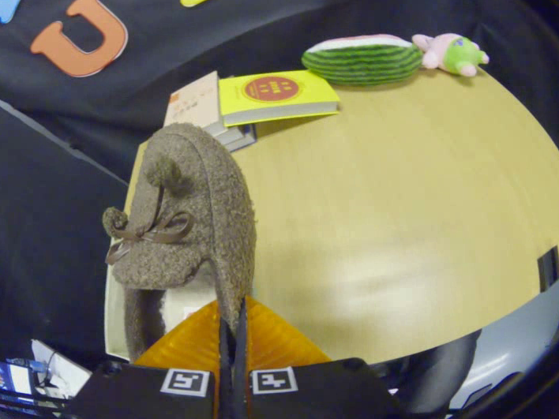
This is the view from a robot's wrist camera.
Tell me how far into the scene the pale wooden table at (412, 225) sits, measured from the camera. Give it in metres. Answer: 0.381 m
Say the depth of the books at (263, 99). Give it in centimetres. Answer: 52.4 cm
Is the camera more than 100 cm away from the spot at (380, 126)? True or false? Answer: false
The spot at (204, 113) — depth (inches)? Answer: 21.0 in
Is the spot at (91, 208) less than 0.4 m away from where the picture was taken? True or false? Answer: false
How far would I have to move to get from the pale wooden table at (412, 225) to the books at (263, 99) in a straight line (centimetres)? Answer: 41.7 cm
